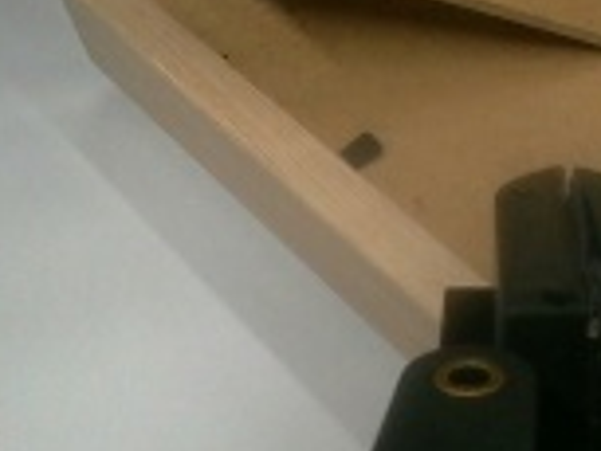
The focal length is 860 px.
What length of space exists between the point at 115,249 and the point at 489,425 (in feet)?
0.361

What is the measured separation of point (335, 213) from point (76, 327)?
56mm

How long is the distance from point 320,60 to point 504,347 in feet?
0.267

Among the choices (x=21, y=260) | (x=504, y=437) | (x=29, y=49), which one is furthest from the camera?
(x=29, y=49)

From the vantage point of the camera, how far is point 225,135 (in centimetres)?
13.8

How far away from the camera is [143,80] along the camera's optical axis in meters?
0.159

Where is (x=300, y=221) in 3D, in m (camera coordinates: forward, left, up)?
(0.134, -0.001, 0.001)

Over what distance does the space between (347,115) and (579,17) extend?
42 mm

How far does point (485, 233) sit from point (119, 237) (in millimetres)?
73

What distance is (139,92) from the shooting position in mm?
168

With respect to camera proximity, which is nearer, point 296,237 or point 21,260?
point 296,237

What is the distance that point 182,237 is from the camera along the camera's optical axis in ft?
0.533

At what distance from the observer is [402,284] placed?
115mm

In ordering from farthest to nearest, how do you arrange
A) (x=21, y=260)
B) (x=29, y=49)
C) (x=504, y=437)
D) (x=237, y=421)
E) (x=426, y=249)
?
1. (x=29, y=49)
2. (x=21, y=260)
3. (x=237, y=421)
4. (x=426, y=249)
5. (x=504, y=437)

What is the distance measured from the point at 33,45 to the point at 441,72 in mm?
100

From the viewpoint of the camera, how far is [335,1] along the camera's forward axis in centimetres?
15.2

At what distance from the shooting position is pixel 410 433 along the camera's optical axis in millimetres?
65

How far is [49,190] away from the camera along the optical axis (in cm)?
17.4

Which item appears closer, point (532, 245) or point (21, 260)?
point (532, 245)

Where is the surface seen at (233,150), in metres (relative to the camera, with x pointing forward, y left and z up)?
(0.139, 0.010, 0.012)

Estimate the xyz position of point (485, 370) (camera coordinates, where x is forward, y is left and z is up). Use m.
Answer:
(0.071, -0.016, -0.012)

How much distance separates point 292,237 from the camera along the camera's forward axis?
0.145 m
